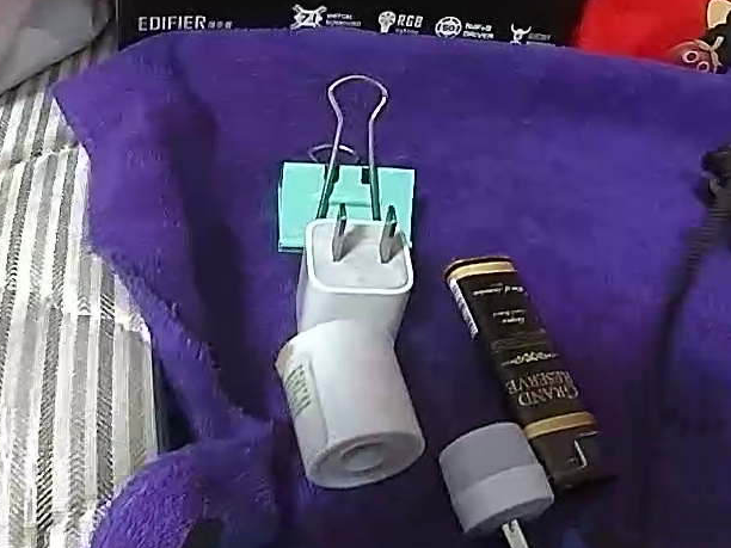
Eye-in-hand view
If the gripper drifted off the white charger plug at (356,285) and ended up over the small grey USB adapter at (497,482), which way did it drift, right or left?
A) right
B) left
Answer:
A) right
Going by the picture, should the black-gold tube at (527,375) be shifted right or left to make it less off-centre?
A) right
B) left
Answer:
B) left
To hold on to the black-gold tube at (527,375) for as long as possible while panning, which way should the camera go, right or left?
A) left
B) right
Answer:
B) right
To push the white charger plug at (356,285) toward the small grey USB adapter at (497,482), should I put my hand on the left or right side of the white charger plug at (356,285), as seen from the camera?
A) right
B) left
Answer:
B) left
Cutting away the image from the top down, is the white charger plug at (356,285) gone before the small grey USB adapter at (497,482)?
A) yes
B) no
Answer:
A) yes
